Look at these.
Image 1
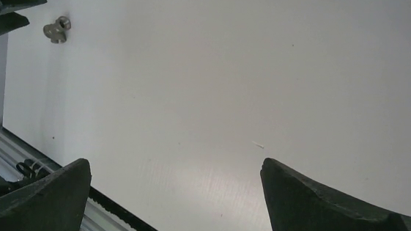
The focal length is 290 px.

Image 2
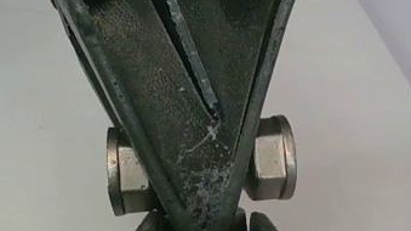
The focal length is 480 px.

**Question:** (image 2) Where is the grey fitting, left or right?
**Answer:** Right.

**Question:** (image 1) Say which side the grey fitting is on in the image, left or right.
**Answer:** Left.

